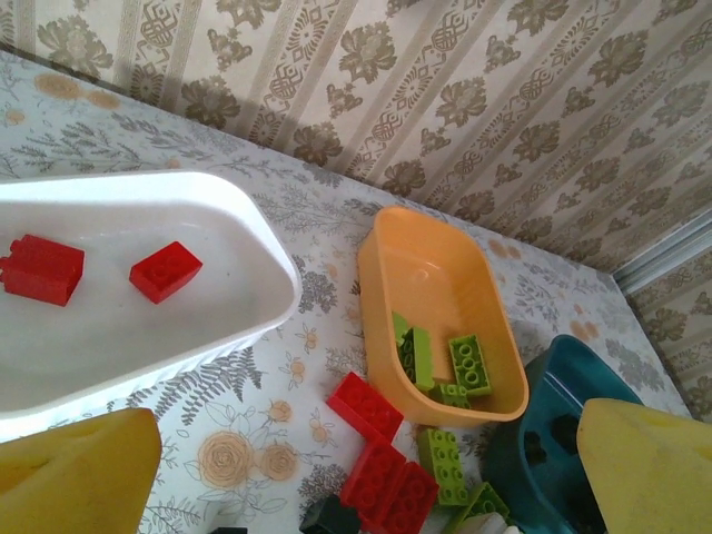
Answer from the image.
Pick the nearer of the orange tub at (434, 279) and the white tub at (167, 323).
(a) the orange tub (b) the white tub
(b) the white tub
